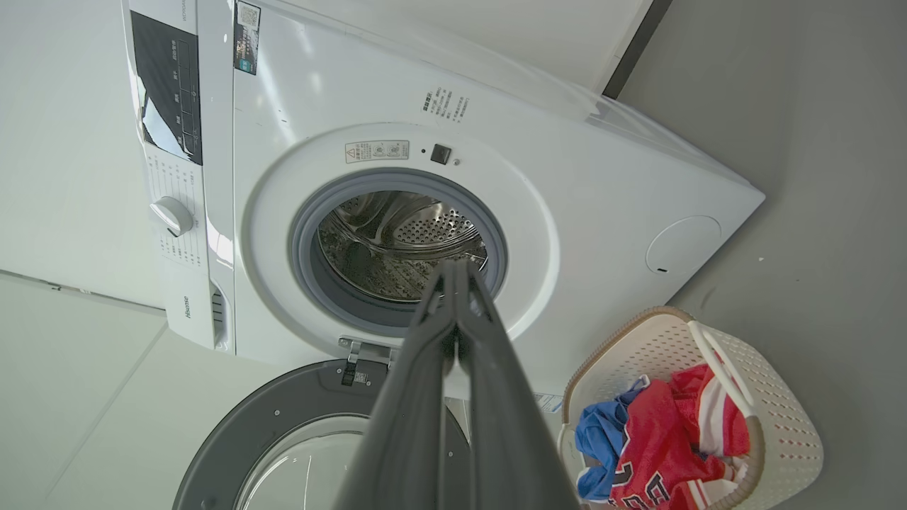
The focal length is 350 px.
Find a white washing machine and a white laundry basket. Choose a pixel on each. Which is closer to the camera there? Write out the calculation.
White washing machine: pixel (366, 151), depth: about 44.0 cm
White laundry basket: pixel (662, 344), depth: about 52.8 cm
Compare the depths: 44.0 < 52.8
Answer: white washing machine
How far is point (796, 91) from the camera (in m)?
0.493
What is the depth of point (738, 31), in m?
0.615
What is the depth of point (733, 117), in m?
0.593
